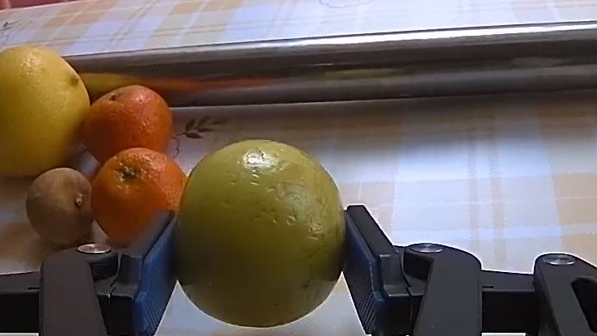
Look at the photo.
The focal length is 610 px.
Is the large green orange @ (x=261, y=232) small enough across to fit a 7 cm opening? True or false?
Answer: true
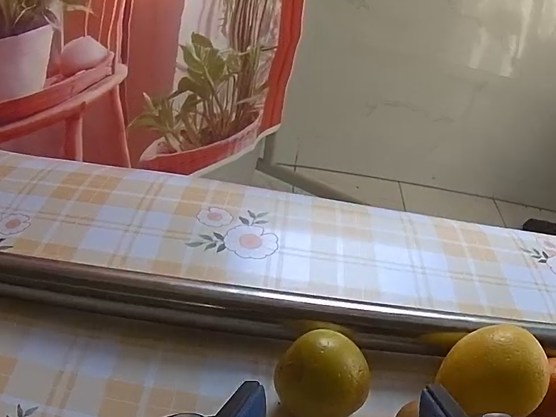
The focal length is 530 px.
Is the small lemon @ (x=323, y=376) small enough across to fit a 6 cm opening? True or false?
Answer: true
